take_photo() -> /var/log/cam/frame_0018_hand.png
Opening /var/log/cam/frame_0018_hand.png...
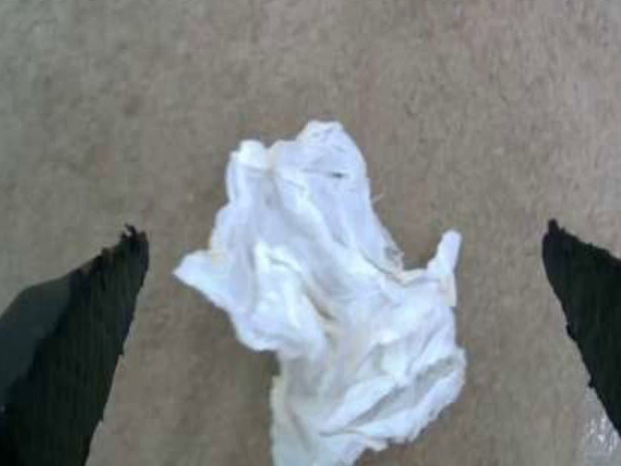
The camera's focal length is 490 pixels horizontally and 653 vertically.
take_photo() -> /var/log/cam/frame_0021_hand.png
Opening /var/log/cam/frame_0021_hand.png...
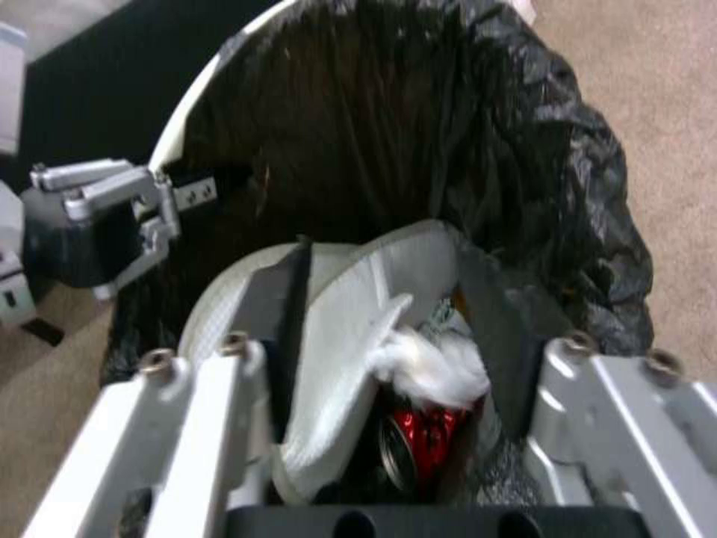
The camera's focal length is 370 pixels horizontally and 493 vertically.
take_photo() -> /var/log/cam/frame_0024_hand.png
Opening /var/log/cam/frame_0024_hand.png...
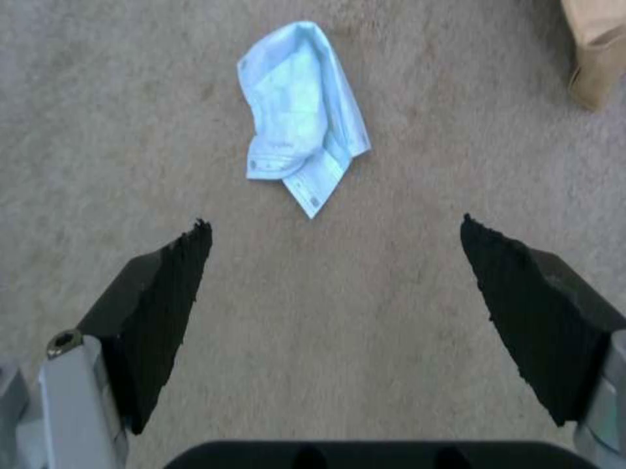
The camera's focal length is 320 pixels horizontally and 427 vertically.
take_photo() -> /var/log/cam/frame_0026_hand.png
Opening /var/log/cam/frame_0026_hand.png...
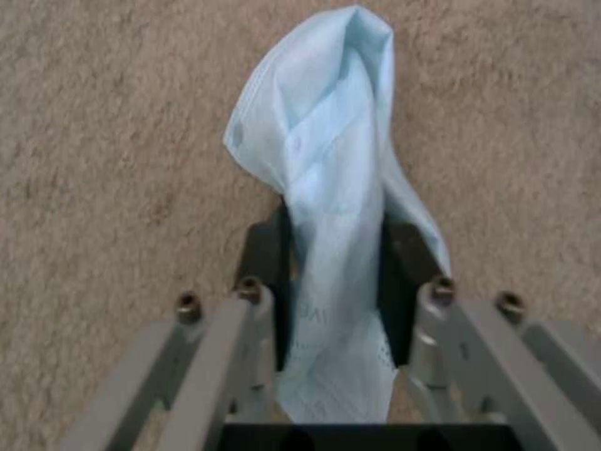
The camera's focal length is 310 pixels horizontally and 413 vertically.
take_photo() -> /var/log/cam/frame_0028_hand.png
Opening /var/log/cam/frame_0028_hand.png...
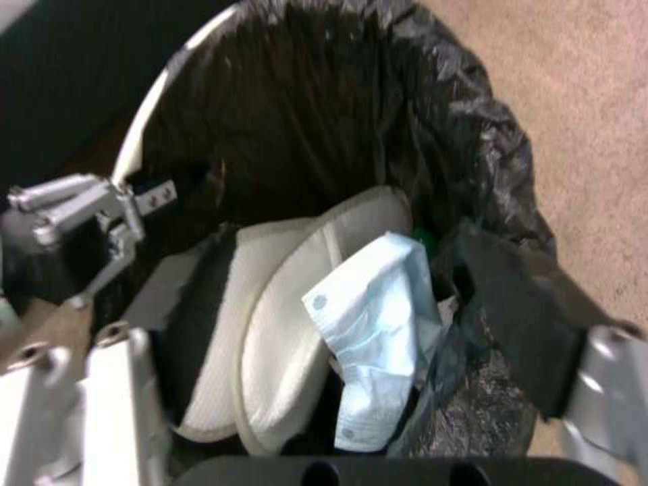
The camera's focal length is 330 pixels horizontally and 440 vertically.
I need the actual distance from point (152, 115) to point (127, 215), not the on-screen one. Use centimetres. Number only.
5.1
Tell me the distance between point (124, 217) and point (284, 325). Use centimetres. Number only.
12.1
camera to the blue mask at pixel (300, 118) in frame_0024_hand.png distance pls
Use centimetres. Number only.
27.4
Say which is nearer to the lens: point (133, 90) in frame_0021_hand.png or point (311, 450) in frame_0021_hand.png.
point (311, 450) in frame_0021_hand.png
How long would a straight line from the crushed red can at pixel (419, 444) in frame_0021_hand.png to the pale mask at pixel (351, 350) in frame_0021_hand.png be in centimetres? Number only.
8.5
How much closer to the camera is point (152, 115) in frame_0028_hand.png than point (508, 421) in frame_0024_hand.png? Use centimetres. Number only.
5.3
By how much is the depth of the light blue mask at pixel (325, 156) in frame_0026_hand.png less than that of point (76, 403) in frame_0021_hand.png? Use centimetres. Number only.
53.2
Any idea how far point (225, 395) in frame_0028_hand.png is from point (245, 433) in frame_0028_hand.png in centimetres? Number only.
2.4
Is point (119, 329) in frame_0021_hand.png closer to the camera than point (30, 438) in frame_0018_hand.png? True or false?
false
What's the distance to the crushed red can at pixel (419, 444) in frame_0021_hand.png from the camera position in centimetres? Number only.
28.8
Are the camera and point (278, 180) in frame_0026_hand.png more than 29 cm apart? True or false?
false
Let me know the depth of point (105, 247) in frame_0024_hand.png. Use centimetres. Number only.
28.3
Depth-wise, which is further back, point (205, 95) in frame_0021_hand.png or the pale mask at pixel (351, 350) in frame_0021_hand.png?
pale mask at pixel (351, 350) in frame_0021_hand.png
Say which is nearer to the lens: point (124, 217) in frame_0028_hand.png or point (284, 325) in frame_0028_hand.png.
point (124, 217) in frame_0028_hand.png
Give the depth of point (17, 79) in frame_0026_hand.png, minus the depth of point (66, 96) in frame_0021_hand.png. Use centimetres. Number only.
-33.0
